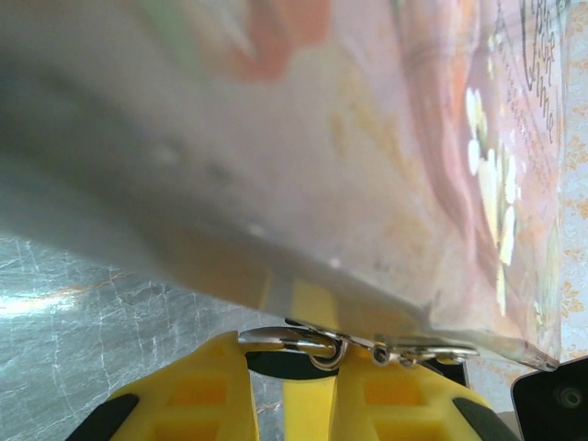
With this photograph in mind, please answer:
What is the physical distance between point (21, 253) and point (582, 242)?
0.67m

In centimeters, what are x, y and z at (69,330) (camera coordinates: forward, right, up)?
(15.7, -9.6, -4.8)

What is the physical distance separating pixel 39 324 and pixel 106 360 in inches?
1.61

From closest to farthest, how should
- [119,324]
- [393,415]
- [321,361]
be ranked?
[393,415]
[321,361]
[119,324]

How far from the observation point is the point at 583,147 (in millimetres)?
549

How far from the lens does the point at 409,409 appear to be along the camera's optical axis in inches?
2.33

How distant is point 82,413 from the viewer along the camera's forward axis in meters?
0.17

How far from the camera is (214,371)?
7.2 centimetres

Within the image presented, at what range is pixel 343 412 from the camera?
60 mm

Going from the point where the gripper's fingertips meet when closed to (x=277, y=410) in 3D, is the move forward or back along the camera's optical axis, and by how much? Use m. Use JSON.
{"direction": "back", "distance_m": 0.034}

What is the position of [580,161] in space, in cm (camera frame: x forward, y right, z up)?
(54.9, 44.6, 9.2)

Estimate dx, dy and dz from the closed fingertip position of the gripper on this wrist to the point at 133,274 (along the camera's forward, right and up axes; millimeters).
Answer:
(77, -75, 10)

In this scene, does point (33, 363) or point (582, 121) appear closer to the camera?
point (33, 363)

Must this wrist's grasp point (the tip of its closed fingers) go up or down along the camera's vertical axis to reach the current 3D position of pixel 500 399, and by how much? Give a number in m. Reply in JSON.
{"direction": "down", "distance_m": 0.247}

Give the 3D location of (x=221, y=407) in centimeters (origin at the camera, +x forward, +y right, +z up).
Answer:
(6.1, -1.2, -3.2)

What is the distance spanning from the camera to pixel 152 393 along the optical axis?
6.4 cm

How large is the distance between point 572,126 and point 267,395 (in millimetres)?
691

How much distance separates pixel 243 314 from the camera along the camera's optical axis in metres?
0.24

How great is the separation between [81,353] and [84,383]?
0.060 ft

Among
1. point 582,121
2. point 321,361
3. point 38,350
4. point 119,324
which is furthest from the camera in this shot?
point 582,121

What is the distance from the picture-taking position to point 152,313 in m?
0.19

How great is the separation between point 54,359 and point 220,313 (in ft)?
0.30

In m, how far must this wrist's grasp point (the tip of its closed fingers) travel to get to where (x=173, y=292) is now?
0.12

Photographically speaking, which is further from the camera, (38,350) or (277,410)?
(38,350)

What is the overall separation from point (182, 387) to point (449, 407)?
0.05m

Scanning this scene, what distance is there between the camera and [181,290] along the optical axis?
0.645 feet
